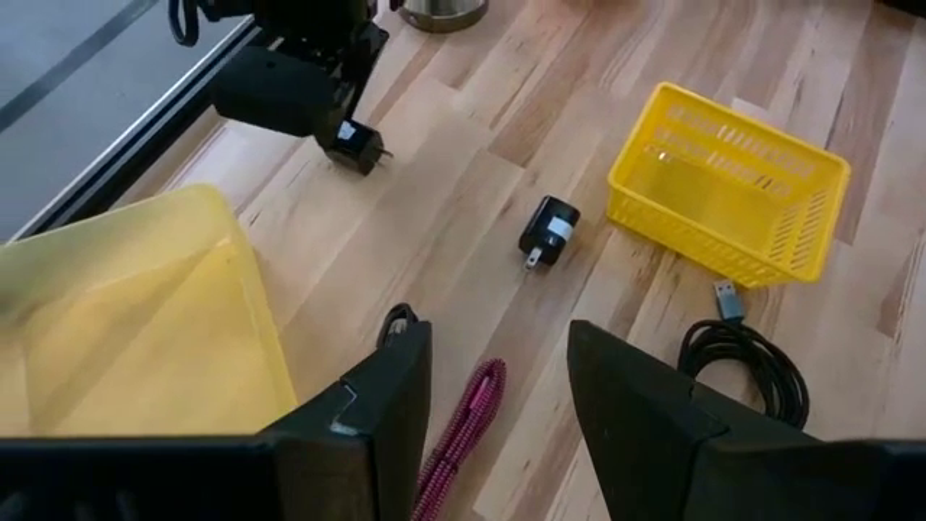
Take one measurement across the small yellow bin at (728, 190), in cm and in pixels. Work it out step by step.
Actual span ≈ 12.0 cm
Edges: (698, 261), (759, 123)
Apparent span = √((759 - 698)² + (261 - 123)²) = 151 px
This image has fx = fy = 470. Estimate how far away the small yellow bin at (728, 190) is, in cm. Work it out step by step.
Distance = focal length · actual span / apparent span = 470 · 12.0 / 151 = 37.4 cm
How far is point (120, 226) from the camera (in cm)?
31.7
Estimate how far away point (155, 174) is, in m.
0.392
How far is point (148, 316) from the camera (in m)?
0.346
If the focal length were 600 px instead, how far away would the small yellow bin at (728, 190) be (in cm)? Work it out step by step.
Distance = focal length · actual span / apparent span = 600 · 12.0 / 151 = 47.7 cm
